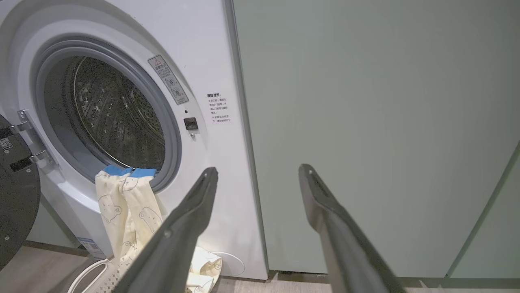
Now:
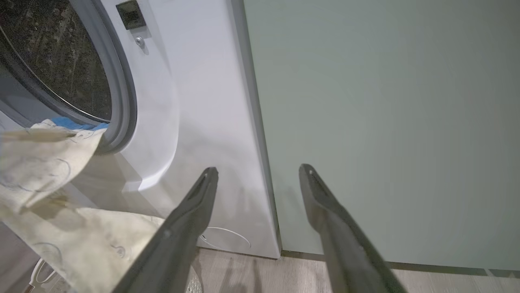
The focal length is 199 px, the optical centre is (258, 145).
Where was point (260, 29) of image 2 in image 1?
[256, 138]
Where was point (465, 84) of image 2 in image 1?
[352, 163]
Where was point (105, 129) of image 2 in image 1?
[150, 178]
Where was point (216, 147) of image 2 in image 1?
[228, 191]
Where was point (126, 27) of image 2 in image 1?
[187, 128]
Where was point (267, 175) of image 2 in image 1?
[259, 209]
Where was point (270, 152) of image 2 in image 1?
[261, 195]
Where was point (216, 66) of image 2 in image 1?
[234, 151]
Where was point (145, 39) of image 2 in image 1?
[196, 134]
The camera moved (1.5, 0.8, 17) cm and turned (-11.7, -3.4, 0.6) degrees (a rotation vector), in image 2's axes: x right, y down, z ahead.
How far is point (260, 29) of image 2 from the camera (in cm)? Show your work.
In image 1: (256, 138)
Lens distortion: small
With the camera's turn undone = (256, 138) rotated by (11.7, 3.4, -0.6) degrees = (268, 96)
Parallax in y = 96 - 29 = 67 px
Pixels from centre = 96 - 145 = -49 px
Depth = (focal length * move down - pixels from centre * move ahead) / parallax = (199 * 0.8 - (-49) * 17) / 67 = (159.2 - (-833)) / 67 = 992.2 / 67 = 14.8 cm
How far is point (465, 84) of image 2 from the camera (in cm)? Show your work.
In image 1: (352, 163)
Lens distortion: too large to triangulate
Estimated depth: about 14.2 cm
